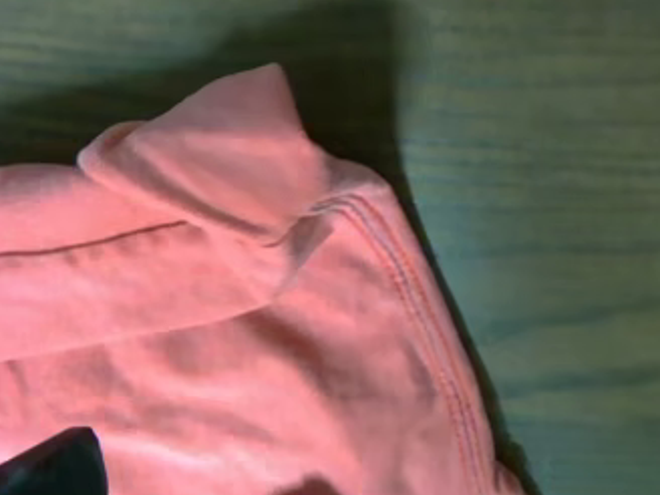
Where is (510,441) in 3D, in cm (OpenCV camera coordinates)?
(6.3, 6.8, 22.3)

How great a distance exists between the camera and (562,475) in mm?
223

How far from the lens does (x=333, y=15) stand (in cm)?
19.1

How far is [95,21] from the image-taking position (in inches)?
8.09

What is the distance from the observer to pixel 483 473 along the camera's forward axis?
225mm

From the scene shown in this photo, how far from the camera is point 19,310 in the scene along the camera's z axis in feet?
0.664

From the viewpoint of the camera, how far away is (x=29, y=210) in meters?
0.187

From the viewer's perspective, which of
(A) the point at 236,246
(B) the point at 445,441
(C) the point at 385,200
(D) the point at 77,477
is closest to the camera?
(D) the point at 77,477

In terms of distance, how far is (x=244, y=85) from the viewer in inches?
6.47

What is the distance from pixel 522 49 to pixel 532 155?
3.2 centimetres

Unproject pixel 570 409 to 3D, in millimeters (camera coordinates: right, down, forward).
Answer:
(82, 56, 215)

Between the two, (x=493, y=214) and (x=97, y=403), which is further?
(x=97, y=403)

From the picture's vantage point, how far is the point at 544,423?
218 millimetres

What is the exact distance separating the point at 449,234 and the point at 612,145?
5.7 centimetres

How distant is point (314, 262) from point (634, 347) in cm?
10.9

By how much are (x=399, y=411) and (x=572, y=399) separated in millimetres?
60

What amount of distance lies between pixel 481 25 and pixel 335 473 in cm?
16.2

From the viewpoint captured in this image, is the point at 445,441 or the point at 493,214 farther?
the point at 445,441

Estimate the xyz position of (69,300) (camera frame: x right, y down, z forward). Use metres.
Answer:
(-0.073, 0.015, 0.198)

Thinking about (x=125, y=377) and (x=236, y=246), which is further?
(x=125, y=377)

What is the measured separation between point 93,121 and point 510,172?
0.429ft

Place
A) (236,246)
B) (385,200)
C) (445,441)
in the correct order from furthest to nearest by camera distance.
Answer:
1. (445,441)
2. (385,200)
3. (236,246)

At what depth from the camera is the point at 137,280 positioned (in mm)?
193
